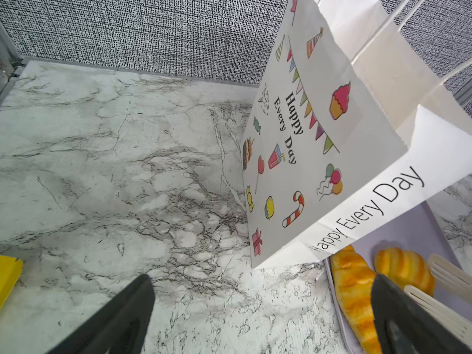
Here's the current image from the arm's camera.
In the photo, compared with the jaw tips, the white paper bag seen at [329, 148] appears higher.
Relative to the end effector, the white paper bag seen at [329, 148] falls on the right.
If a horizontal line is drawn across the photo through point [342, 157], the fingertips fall below it.
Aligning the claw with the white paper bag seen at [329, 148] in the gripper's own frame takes 0.053 meters right and 0.020 meters up.
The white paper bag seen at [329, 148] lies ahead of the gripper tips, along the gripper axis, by 0.090 meters.
